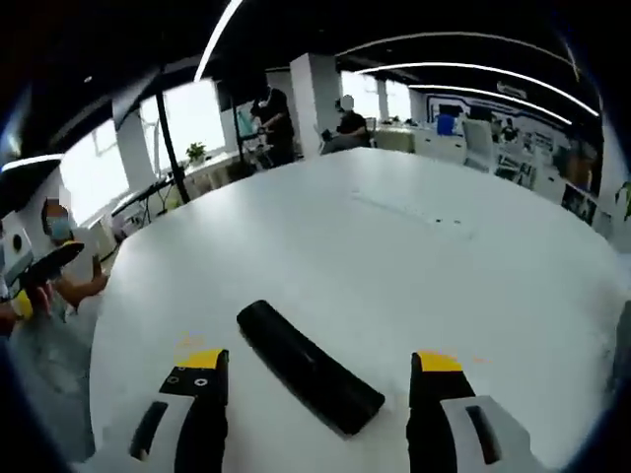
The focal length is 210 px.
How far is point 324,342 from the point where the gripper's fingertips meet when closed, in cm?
4.8

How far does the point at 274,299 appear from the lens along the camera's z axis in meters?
0.220

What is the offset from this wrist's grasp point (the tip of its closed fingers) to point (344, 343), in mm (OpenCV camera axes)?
(13, 22, 39)

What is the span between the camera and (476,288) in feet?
0.598

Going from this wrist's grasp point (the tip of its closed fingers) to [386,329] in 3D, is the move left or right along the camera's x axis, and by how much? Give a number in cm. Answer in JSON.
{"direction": "right", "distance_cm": 5.2}

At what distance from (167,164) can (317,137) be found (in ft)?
9.157

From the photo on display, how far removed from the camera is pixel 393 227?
306mm

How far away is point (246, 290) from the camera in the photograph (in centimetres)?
23.7

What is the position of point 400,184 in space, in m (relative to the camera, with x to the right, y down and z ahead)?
(0.205, -0.167, 0.459)

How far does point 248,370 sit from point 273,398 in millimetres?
36

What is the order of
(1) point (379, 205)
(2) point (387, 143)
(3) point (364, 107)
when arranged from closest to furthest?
(1) point (379, 205), (2) point (387, 143), (3) point (364, 107)

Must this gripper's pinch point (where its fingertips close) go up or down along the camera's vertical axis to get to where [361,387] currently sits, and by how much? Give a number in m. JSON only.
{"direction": "down", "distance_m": 0.038}

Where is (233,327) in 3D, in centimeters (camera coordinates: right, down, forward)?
(-8.6, 7.7, 19.4)

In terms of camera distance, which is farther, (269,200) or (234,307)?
(269,200)

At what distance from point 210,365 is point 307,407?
0.085 metres

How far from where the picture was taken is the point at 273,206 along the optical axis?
43.8 centimetres

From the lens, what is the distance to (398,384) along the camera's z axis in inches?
4.97

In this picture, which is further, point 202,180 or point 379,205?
point 202,180

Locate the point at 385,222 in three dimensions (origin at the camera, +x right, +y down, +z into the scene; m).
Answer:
(0.110, -0.050, 0.321)

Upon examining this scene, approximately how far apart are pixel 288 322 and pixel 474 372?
174mm

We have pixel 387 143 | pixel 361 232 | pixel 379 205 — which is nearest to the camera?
pixel 361 232

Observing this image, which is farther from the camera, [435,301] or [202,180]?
[202,180]

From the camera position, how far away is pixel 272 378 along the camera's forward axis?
14.6cm

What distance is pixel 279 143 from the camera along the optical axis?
7.219 ft

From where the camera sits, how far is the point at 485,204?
343mm

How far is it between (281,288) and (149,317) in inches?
7.80

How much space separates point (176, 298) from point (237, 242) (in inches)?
5.42
